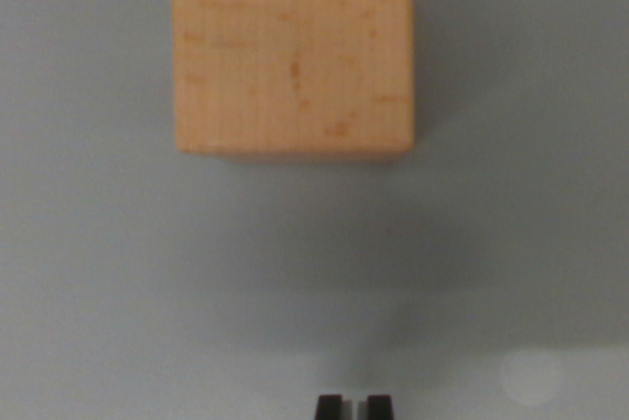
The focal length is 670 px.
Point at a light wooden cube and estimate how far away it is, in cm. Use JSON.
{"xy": [294, 11], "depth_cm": 12.2}
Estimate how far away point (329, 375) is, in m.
0.165
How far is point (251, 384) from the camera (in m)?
0.165
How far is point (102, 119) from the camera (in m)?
0.163
